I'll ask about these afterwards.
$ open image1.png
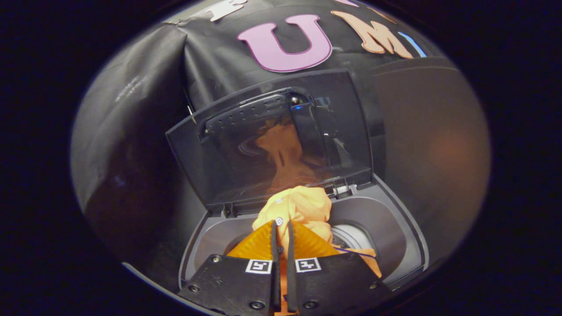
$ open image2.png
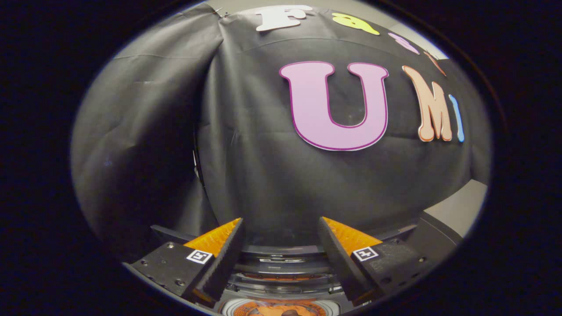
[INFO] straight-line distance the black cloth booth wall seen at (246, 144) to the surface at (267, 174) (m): 0.11
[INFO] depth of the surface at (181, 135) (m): 0.27
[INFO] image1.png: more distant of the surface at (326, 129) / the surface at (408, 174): surface at (408, 174)
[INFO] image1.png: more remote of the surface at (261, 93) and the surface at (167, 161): surface at (167, 161)
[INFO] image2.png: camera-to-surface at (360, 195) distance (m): 0.36
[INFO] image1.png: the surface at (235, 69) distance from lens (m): 0.37
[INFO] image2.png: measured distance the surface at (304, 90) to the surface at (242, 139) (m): 0.22
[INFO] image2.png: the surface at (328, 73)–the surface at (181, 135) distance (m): 0.41
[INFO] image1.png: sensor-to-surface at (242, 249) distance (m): 0.08
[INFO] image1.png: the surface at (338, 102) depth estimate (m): 0.19
